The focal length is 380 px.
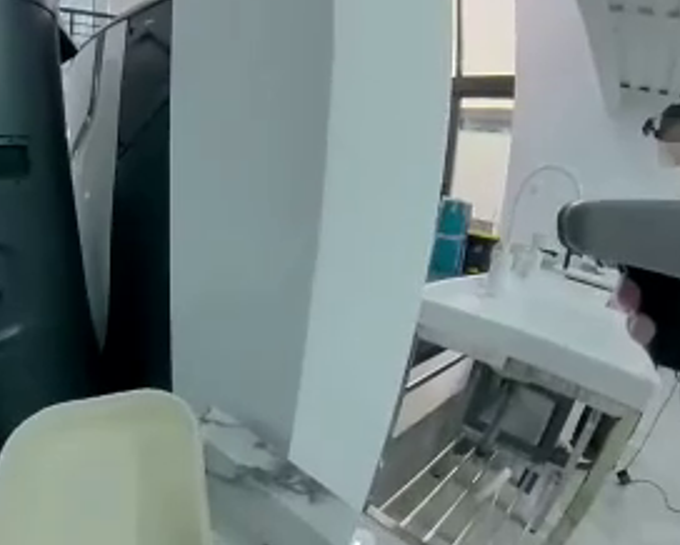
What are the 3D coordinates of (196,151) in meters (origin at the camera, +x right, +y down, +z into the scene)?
(-0.143, -0.134, 0.383)

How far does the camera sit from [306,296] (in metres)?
0.31

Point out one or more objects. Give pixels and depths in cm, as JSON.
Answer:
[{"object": "soap dish", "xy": [93, 496], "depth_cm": 10.0}]

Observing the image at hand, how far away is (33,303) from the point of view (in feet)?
1.25

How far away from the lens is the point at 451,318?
2.413 feet

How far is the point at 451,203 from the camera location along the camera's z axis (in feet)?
14.42

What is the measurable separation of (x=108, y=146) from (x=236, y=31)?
51.6 centimetres

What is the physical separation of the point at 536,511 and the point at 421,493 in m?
0.34

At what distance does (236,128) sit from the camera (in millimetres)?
343

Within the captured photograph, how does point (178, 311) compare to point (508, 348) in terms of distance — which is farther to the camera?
point (508, 348)

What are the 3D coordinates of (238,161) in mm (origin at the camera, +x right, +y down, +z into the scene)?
(-88, -105, 345)

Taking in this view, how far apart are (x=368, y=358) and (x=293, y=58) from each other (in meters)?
0.29

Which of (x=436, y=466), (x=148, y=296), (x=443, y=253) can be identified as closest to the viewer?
(x=148, y=296)

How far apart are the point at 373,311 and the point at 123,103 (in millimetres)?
632

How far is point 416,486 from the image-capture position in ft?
3.34

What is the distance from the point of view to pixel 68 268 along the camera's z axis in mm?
440

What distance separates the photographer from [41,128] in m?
0.38

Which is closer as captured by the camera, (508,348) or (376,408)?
(376,408)
